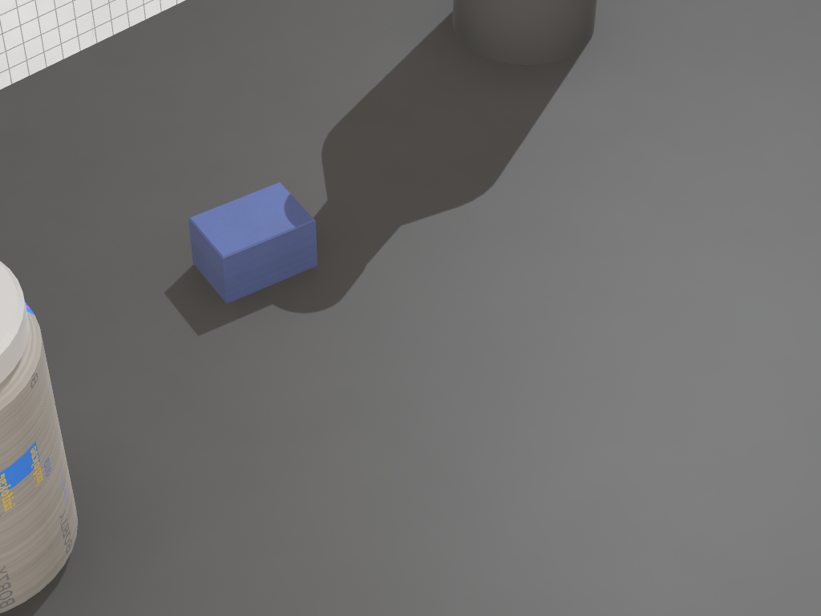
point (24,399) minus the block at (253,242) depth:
-165 mm
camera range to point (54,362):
720 mm
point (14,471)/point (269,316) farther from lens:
point (269,316)
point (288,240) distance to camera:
743 mm
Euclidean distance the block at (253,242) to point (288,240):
17 mm
